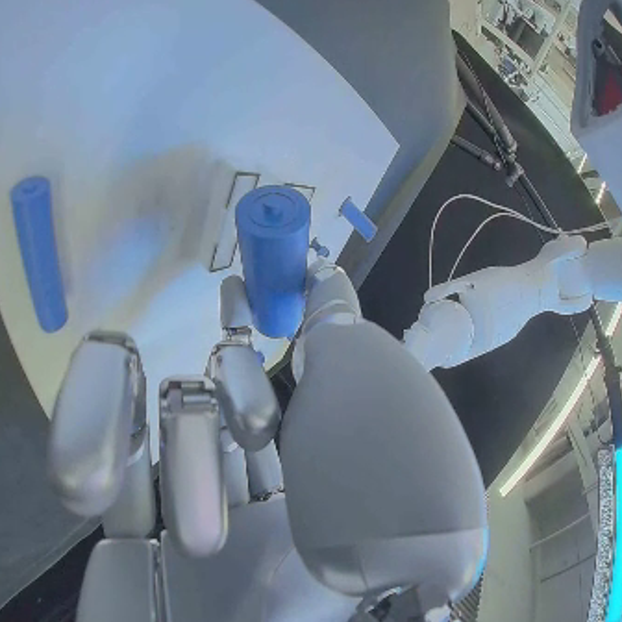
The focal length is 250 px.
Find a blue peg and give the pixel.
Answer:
(274, 261)

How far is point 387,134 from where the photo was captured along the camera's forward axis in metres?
0.268

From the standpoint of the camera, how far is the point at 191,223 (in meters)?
0.127

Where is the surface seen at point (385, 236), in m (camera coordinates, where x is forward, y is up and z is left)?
(0.675, 0.169, -0.208)

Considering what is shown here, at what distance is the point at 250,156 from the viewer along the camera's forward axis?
135 millimetres

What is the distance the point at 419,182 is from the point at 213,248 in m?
0.601

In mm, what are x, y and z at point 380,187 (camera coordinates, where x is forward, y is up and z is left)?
(368, 154, -108)

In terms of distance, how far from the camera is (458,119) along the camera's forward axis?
52.1 cm

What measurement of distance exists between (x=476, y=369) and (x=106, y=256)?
3.693 feet

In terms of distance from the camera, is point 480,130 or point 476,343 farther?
point 480,130

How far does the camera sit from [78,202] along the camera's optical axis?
0.222ft

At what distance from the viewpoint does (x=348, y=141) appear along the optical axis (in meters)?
0.211

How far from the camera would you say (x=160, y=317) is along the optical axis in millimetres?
147

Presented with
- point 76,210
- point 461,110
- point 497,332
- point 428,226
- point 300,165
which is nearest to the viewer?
point 76,210

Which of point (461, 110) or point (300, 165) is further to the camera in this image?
point (461, 110)

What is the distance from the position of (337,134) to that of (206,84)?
0.421ft

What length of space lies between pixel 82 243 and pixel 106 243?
1.2cm

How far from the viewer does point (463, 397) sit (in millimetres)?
934
